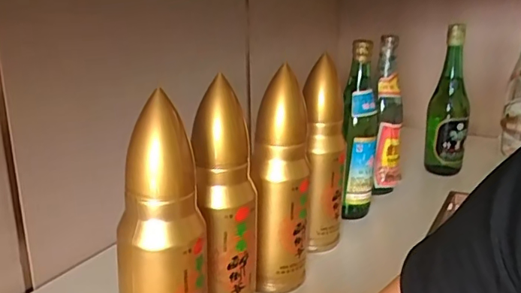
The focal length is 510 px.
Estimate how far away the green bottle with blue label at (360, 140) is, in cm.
73.1
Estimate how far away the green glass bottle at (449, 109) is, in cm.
92.9
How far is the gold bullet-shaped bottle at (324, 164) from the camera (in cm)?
63.9
